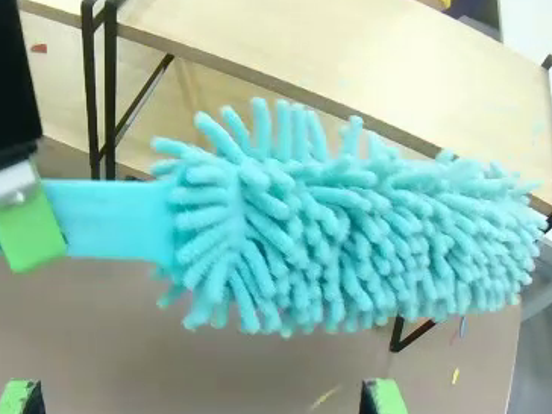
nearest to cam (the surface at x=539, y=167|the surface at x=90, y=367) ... The surface at x=539, y=167
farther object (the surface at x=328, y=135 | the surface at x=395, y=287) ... The surface at x=328, y=135
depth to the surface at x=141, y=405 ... 57 centimetres
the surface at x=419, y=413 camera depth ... 65 centimetres
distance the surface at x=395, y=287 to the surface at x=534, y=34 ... 125 centimetres
